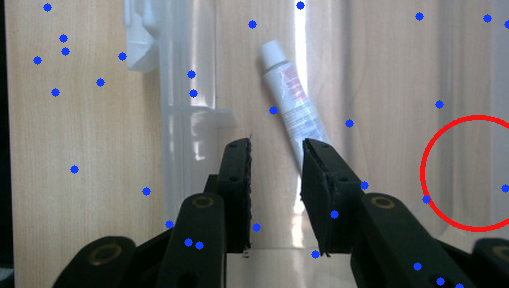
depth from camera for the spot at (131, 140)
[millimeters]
189 millimetres

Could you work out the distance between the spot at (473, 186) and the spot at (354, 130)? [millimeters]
101 millimetres

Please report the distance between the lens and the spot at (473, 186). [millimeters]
196 millimetres

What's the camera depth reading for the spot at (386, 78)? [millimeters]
192 millimetres

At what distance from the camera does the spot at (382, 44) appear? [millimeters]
192 millimetres

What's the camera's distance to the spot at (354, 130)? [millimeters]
192 millimetres

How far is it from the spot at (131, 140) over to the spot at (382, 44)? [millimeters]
197 millimetres

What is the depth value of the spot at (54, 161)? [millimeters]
188 millimetres

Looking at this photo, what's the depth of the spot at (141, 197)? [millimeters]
189 millimetres

